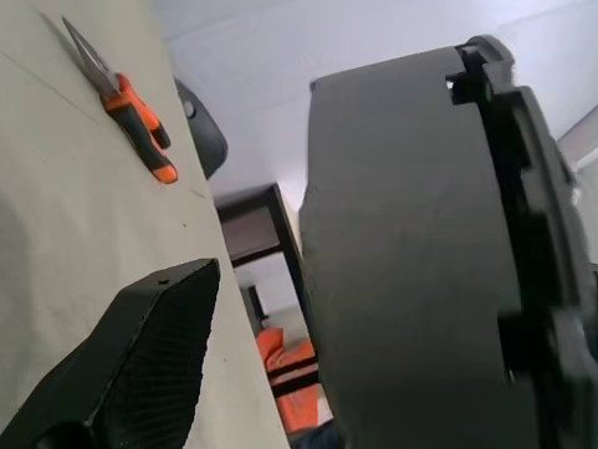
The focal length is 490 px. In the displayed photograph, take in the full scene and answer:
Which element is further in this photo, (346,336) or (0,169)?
(0,169)

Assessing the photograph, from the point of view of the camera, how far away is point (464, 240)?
73 millimetres

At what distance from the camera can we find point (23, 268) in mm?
195

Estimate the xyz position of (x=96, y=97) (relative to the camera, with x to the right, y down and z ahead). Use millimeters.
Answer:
(-136, -85, 340)

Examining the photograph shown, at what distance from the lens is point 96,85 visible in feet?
1.12

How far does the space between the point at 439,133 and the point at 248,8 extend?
922mm

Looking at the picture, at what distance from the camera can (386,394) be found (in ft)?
0.24

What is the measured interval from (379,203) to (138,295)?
41 millimetres

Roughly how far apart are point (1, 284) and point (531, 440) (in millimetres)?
180

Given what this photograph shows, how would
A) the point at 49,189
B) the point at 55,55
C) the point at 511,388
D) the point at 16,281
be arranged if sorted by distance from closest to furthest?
the point at 511,388
the point at 16,281
the point at 49,189
the point at 55,55

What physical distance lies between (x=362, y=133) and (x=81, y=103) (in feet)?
0.91

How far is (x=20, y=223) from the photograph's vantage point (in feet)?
0.67

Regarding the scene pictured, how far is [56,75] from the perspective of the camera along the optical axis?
29.4 centimetres

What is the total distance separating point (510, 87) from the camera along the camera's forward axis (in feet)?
0.26

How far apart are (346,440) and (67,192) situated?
0.724ft

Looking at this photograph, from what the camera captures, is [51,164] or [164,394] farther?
[51,164]

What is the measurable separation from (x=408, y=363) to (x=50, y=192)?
8.47 inches

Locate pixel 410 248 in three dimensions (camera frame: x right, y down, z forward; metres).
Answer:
(0.017, 0.004, 0.075)

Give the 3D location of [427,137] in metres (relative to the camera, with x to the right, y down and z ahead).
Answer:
(0.020, -0.014, 0.077)

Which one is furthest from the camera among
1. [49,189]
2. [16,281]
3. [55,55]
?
[55,55]

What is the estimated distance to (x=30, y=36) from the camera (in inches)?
11.02

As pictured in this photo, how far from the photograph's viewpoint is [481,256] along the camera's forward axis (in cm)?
7.1

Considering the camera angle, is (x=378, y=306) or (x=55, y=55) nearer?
(x=378, y=306)
